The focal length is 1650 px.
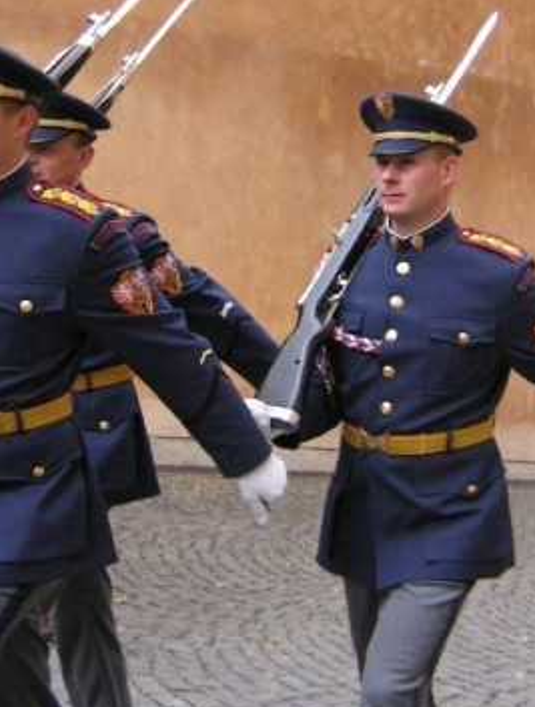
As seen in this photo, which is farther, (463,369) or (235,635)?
(235,635)

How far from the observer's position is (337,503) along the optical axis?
4358 millimetres

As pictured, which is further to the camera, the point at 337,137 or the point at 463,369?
the point at 337,137

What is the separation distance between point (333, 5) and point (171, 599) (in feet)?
29.3

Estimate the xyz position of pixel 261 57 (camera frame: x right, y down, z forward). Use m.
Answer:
(-0.05, -2.65, 14.66)

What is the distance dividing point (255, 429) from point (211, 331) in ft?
3.88

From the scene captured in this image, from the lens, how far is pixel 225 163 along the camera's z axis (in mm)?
14514

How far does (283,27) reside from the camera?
48.7 ft

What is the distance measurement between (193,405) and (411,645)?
0.78 metres

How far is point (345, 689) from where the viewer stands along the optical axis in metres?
6.30

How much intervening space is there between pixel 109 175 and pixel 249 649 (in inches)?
292

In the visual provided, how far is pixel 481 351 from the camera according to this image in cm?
424

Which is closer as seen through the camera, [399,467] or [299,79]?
[399,467]

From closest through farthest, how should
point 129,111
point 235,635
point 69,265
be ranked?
point 69,265 < point 235,635 < point 129,111

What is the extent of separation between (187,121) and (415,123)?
32.7 feet

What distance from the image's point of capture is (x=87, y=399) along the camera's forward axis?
4.80 meters

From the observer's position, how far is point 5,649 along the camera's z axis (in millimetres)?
3801

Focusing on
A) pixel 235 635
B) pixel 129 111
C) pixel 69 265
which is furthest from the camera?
pixel 129 111

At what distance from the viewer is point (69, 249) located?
3.69m

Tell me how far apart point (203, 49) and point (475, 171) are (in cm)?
420

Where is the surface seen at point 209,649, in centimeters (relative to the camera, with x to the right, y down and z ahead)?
(-23, 119, 670)

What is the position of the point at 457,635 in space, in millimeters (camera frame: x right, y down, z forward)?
(862, 1279, 7575)

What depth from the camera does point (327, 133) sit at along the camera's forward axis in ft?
50.5
